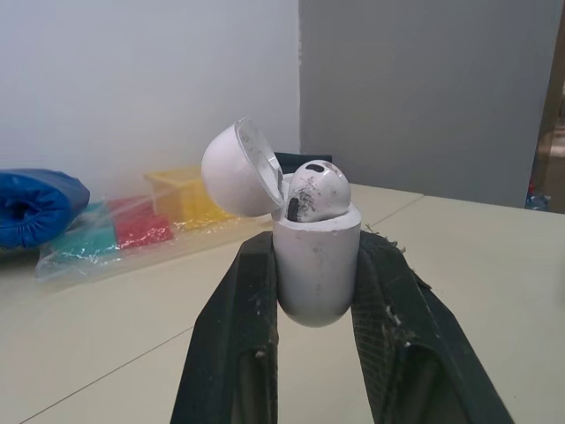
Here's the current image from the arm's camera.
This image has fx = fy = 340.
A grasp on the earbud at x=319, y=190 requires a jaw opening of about 1.4 centimetres.
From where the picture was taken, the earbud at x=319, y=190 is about 7.4 centimetres away.
